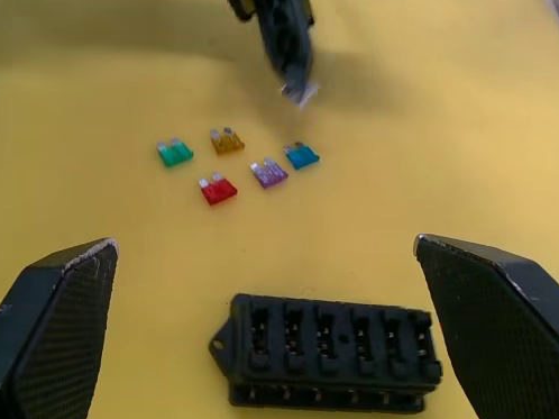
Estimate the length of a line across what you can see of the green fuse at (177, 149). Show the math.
True size ~ 1.7 cm
Endpoints: (161, 156), (187, 146)
Size in pixels = sqrt((187 - 161)**2 + (156 - 146)**2) = 28 px
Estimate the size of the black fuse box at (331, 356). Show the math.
True size ~ 10.2 cm
Endpoints: (209, 347), (440, 365)
Size in pixels = sqrt((440 - 209)**2 + (365 - 347)**2) = 232 px
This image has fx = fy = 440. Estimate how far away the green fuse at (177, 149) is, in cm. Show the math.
Distance = focal length * true size / size in pixels = 440 * 1.7 / 28 = 26.7 cm
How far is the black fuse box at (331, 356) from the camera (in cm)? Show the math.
Distance = focal length * true size / size in pixels = 440 * 10.2 / 232 = 19.3 cm
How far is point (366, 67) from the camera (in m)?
0.334
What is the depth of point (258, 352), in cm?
18.8
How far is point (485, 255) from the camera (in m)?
0.080
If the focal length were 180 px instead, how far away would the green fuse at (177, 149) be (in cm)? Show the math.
Distance = focal length * true size / size in pixels = 180 * 1.7 / 28 = 10.9 cm
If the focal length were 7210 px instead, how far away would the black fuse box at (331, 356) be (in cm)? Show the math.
Distance = focal length * true size / size in pixels = 7210 * 10.2 / 232 = 317.0 cm
